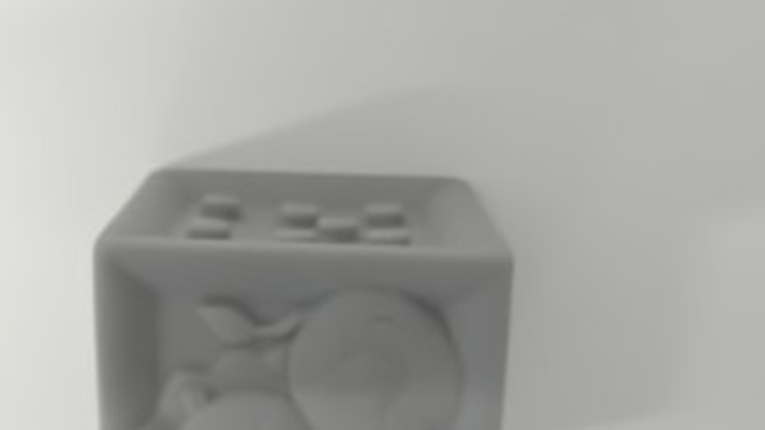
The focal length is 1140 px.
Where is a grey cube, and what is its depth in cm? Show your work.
Position in the image: (306, 327)
Edges: (101, 389), (501, 401)
Span in pixels = sqrt((501 - 101)**2 + (401 - 389)**2) = 400 px
Real span ~ 5.3 cm
Depth = focal length * real span / span in pixels = 1140 * 5.3 / 400 = 15.1 cm
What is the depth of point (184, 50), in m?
0.189
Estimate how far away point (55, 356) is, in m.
0.204
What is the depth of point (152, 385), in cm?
15.3
